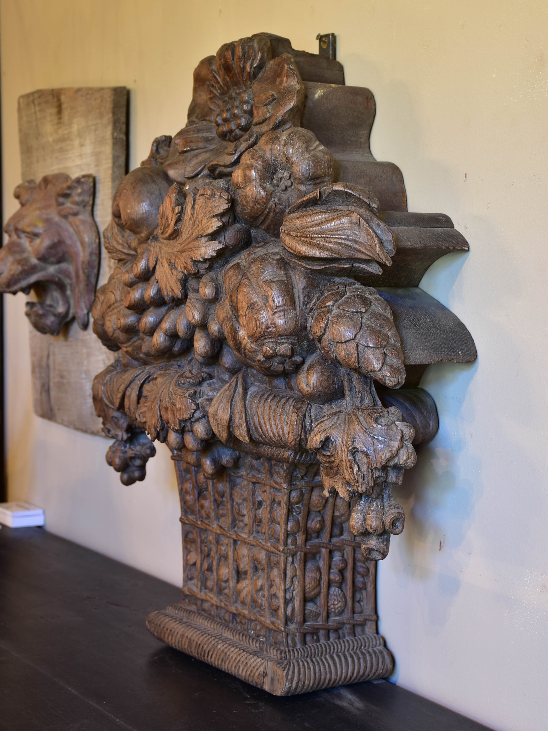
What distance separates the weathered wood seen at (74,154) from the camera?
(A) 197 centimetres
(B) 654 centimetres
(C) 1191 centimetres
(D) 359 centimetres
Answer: A
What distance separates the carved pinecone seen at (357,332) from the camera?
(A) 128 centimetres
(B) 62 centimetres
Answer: A
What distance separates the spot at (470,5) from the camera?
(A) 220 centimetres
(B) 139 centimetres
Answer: B
